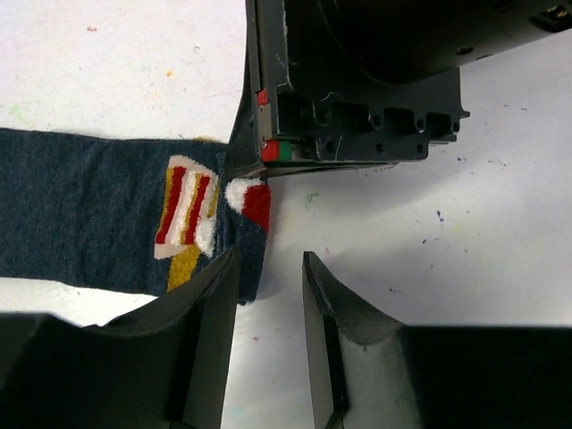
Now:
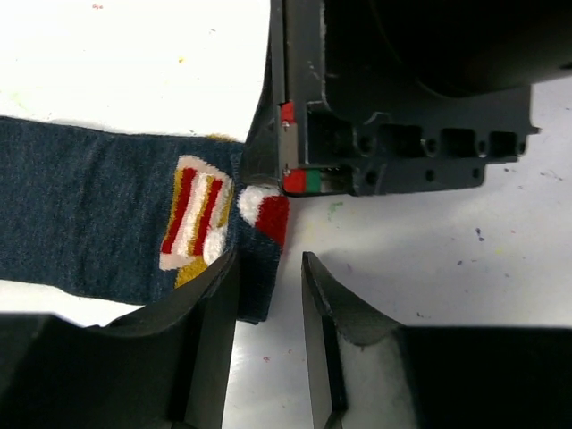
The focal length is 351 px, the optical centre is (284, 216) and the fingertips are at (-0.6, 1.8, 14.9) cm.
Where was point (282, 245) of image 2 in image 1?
[267, 230]
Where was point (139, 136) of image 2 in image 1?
[133, 140]
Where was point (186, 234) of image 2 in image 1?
[178, 225]
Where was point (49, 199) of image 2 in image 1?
[50, 199]
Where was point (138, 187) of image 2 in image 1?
[133, 185]
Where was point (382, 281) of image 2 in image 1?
[358, 261]
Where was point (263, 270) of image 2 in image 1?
[254, 254]
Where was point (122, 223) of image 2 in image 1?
[119, 219]
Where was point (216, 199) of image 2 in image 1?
[205, 193]
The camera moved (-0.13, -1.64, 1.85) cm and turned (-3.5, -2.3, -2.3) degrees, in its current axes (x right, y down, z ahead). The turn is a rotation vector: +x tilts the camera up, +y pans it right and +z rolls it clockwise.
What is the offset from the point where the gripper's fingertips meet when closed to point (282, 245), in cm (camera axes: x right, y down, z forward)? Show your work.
Match in image 1: (267, 230)
Lens distortion: small
Without the rotation = (267, 230) rotated by (3.5, 2.3, 2.3) degrees = (281, 208)
Disparity in y = 208 − 245 = -37 px
Pixels from centre = 208 − 216 = -8 px
Depth = (focal length × move down − pixels from centre × move ahead) / disparity = (351 × (-1.64) − (-8) × 1.85) / (-37) = (-575.64 − (-14.8)) / (-37) = -560.84 / (-37) = 15.2 cm
Right of the camera = (x − centre x) × depth / focal length = (282 − 284) × 15.2 / 351 = -0.1 cm
Down from the camera = (y − centre y) × depth / focal length = (245 − 216) × 15.2 / 351 = 1.3 cm
Offset = (right, down, depth) − fingertips = (-0.1, 1.3, 15.2) − (-0.6, 1.8, 14.9) = (0.5, -0.5, 0.3) cm
Would the fingertips close on that exact spot? maybe
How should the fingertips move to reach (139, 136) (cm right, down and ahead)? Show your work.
Match in image 1: (133, 140)
Lens distortion: small
Without the rotation = (133, 140) rotated by (3.5, 2.3, 2.3) degrees = (151, 113)
Disparity in y = 113 − 136 = -23 px
Pixels from centre = 113 − 216 = -103 px
Depth = (focal length × move down − pixels from centre × move ahead) / disparity = (351 × (-1.64) − (-103) × 1.85) / (-23) = (-575.64 − (-190.55)) / (-23) = -385.09 / (-23) = 16.7 cm
Right of the camera = (x − centre x) × depth / focal length = (139 − 284) × 16.7 / 351 = -6.9 cm
Down from the camera = (y − centre y) × depth / focal length = (136 − 216) × 16.7 / 351 = -3.8 cm
Offset = (right, down, depth) − fingertips = (-6.9, -3.8, 16.7) − (-0.6, 1.8, 14.9) = (-6.3, -5.6, 1.8) cm
Would the fingertips close on that exact spot? no
